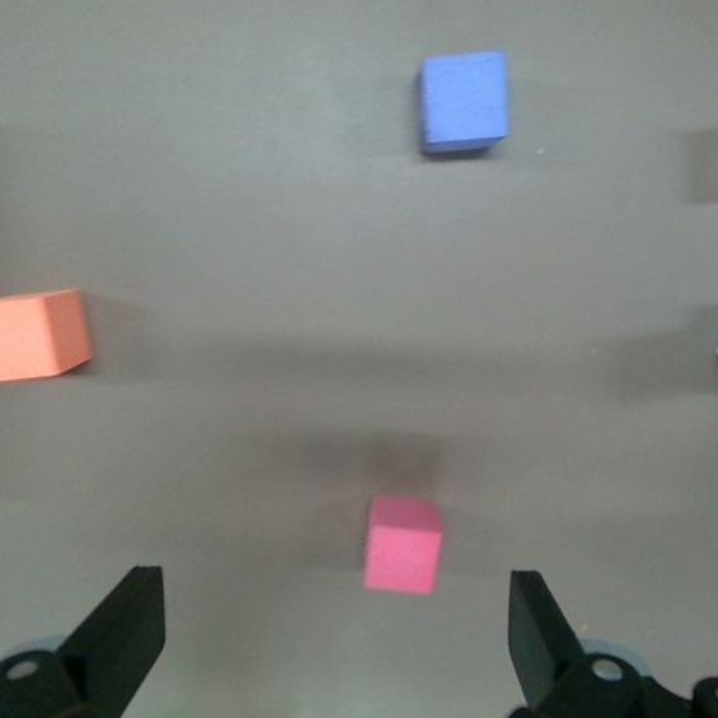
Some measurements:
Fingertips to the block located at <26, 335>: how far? Approximately 15.5 inches.
